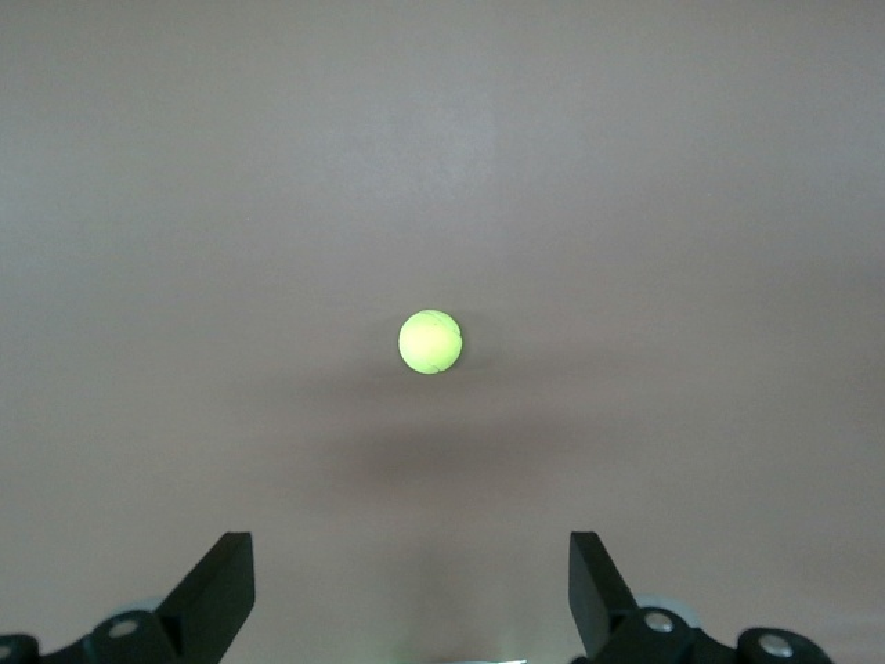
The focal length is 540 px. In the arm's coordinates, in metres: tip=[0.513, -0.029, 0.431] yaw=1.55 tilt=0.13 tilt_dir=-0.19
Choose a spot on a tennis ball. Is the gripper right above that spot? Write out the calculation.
Tennis ball: pixel (432, 332)
Going straight down, the gripper lands at: (444, 316)
Gap right in the picture: about -0.013 m
Gap up in the picture: about -0.013 m
Picture right, in the arm's axes = (cos(yaw), sin(yaw)) = (cos(1.55), sin(1.55)) = (0.021, 1.000)
Picture up, in the arm's axes = (-sin(yaw), cos(yaw)) = (-1.000, 0.021)
Move = gap right * picture right + gap up * picture up = -0.013 * (0.021, 1.000) + (-0.013) * (-1.000, 0.021) = (0.013, -0.013) m
Goal = tip + move = (0.513, -0.029) + (0.013, -0.013) = (0.526, -0.042) m
Length of the move = sqrt(0.013^2 + (-0.013)^2) = 0.018 m
Lined up (within 0.02 m)? 0.018 < 0.02, so yes
